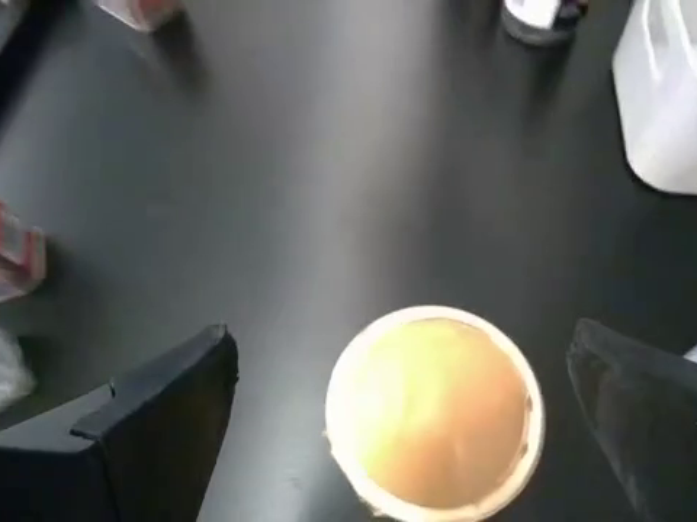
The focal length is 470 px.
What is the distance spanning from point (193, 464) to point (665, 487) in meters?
0.08

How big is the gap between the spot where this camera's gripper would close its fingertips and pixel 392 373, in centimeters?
3.2

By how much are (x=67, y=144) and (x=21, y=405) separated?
184 millimetres

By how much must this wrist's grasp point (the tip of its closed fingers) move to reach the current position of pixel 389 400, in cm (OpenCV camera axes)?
(-0.1, 2.0, 2.7)

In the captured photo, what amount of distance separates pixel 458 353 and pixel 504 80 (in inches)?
10.53

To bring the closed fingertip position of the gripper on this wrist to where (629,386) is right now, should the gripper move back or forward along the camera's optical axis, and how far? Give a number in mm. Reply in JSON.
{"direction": "back", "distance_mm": 26}

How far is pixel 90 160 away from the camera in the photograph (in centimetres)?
33.3

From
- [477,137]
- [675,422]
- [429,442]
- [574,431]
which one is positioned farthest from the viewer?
[477,137]

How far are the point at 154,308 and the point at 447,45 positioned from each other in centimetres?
28.1

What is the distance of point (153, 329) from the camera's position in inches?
10.73

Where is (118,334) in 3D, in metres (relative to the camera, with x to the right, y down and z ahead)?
(-0.133, 0.042, 0.273)

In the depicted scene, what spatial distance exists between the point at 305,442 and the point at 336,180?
6.38 inches

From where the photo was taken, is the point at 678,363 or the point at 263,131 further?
the point at 263,131

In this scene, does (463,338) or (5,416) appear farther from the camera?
(5,416)

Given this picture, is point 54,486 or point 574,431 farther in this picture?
point 574,431

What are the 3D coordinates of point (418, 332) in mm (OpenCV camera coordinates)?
(21, 21, 140)

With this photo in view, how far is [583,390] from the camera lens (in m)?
0.10

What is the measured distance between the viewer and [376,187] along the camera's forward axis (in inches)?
11.97

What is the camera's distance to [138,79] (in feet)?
1.20

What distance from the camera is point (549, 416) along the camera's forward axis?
235mm

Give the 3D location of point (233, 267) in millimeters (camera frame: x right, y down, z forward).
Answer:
(-70, 4, 287)

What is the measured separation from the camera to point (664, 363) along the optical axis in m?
0.08

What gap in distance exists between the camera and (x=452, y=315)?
139 millimetres

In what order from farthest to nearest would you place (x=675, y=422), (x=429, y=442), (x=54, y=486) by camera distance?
(x=429, y=442), (x=675, y=422), (x=54, y=486)

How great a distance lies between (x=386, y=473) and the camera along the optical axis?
129 millimetres

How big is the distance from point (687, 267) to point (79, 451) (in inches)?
12.16

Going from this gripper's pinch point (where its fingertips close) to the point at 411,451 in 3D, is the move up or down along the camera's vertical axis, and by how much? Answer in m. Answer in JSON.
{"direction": "down", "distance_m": 0.033}
